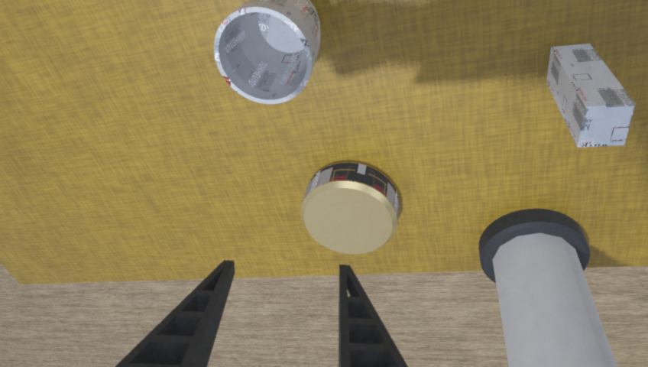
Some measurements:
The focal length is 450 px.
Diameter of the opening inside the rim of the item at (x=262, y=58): 2.2 inches
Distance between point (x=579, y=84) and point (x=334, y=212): 8.0 inches
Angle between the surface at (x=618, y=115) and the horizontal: 0°
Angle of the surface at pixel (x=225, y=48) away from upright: 1°
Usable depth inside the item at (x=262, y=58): 2.4 inches
